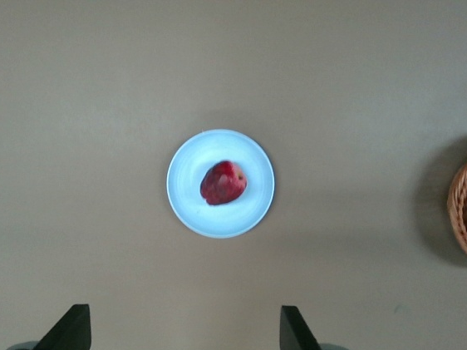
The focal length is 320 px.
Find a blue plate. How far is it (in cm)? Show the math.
Location: (225, 220)
Edges: (166, 184), (274, 184)
Size in the image = 274 − 166 = 108 px
Physical size ≈ 20.2 cm
Depth = focal length × physical size / size in the image = 320 × 20.2 / 108 = 59.9 cm
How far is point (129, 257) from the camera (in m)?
0.66
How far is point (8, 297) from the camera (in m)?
0.70
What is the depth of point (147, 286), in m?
0.67
